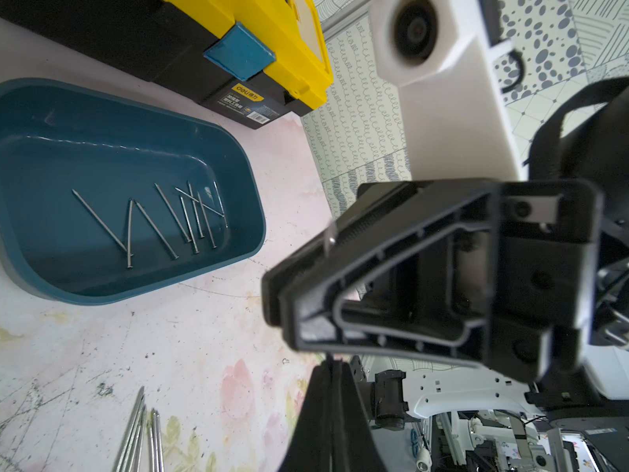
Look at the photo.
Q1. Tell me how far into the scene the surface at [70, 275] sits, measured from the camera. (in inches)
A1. 9.6

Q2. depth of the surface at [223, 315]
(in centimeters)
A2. 36.9

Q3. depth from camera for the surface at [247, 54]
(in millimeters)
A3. 311

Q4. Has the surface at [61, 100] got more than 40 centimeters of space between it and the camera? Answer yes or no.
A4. no

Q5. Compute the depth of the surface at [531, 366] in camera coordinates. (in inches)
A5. 3.4

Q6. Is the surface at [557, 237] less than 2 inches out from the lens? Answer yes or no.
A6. no

